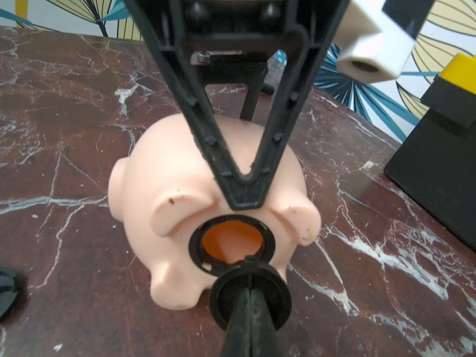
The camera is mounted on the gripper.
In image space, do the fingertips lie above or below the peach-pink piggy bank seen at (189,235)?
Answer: Below.
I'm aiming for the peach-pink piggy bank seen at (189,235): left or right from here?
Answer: Left.
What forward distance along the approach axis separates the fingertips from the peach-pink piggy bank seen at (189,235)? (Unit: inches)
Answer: Around 0.7 in.
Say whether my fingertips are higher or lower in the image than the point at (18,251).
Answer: Lower.
